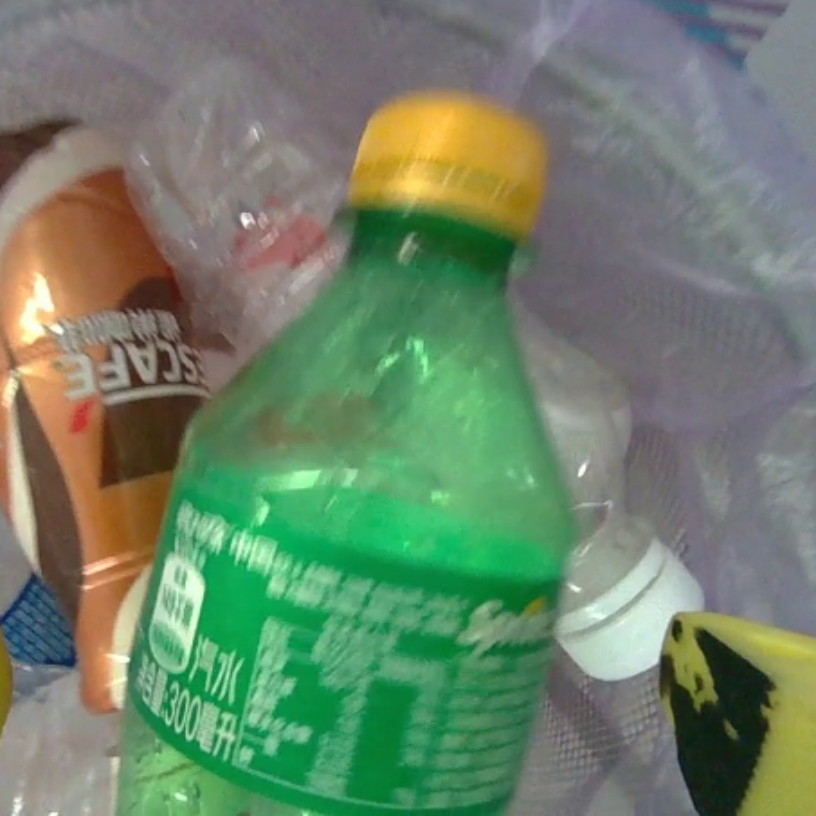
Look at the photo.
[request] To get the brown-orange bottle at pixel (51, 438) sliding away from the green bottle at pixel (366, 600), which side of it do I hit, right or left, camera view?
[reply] Right
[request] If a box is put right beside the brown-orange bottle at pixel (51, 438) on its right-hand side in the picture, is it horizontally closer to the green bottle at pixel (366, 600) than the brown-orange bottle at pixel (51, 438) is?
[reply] Yes
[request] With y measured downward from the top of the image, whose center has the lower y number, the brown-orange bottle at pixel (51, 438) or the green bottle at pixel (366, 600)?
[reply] The brown-orange bottle
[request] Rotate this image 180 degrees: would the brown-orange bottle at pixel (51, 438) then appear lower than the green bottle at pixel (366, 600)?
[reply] Yes
